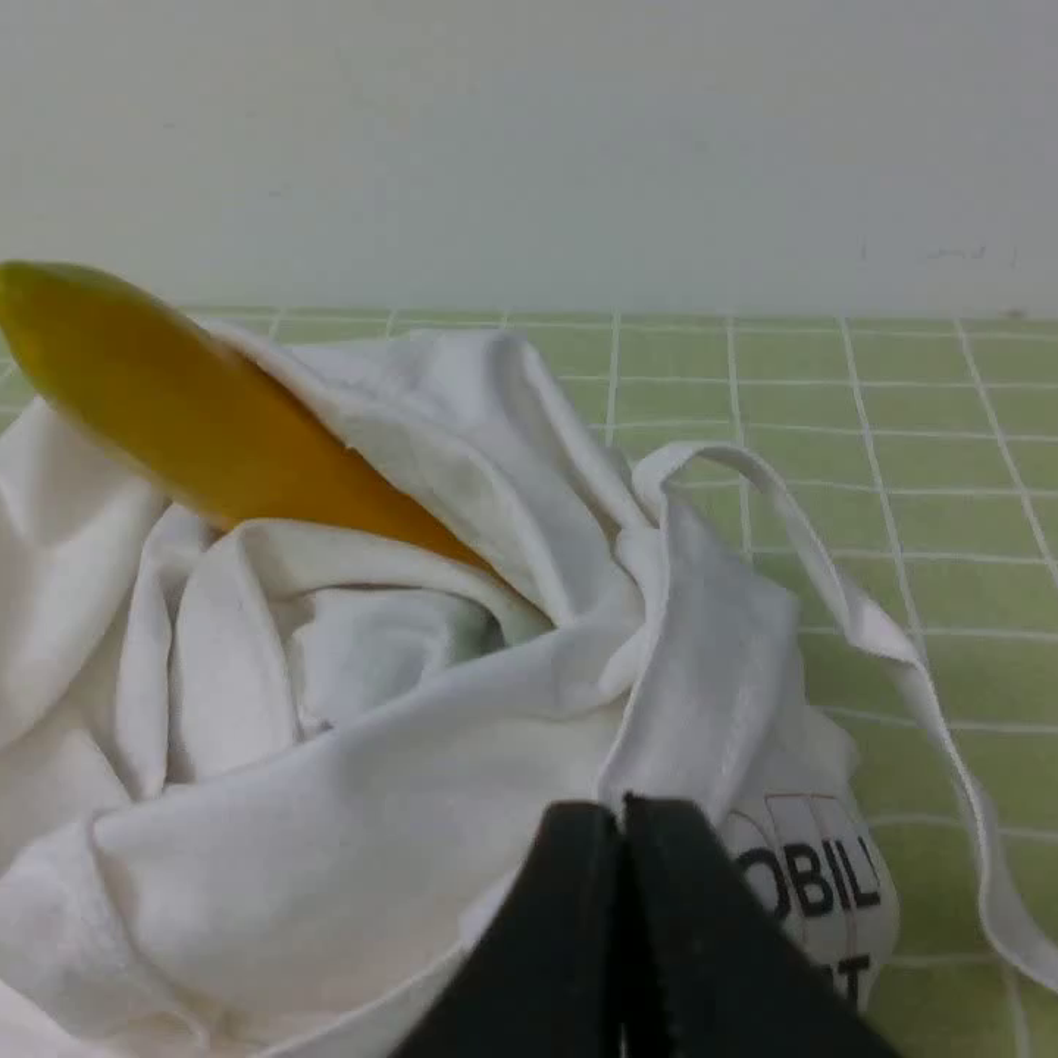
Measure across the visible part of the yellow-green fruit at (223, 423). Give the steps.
True span ≈ 3.5 cm
Edge pixels: (171, 493), (263, 370)
Span in the image = sqrt((263 - 171)^2 + (493 - 370)^2) = 154 px
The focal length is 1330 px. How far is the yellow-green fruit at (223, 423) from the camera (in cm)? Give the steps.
Depth = focal length * true span / span in the image = 1330 * 3.5 / 154 = 30.2 cm
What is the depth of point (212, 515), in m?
0.31
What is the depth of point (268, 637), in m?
0.29
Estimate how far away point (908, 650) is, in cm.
35.1
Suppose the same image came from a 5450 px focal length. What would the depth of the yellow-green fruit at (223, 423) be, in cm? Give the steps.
Depth = focal length * true span / span in the image = 5450 * 3.5 / 154 = 123.9 cm
